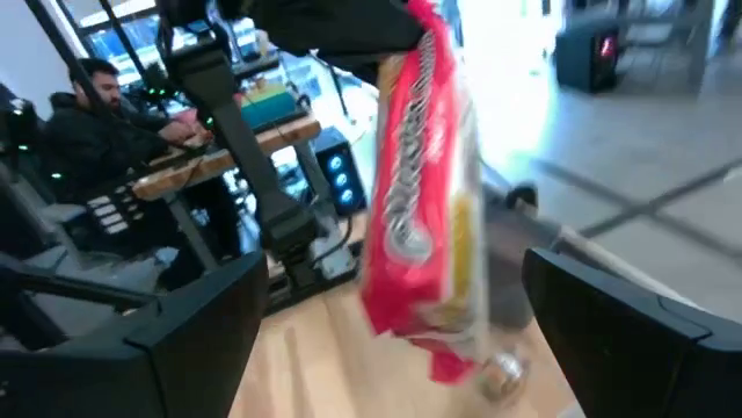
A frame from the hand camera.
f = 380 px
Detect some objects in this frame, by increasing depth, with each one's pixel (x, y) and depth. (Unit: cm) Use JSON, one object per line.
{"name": "shiny metallic object", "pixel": [504, 375], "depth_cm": 38.0}
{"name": "wooden desk", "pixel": [320, 357], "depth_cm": 51.2}
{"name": "wooden desk", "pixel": [153, 187], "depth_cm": 150.8}
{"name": "black computer tower", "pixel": [334, 156], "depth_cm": 246.1}
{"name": "black computer tower", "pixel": [586, 53], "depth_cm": 303.2}

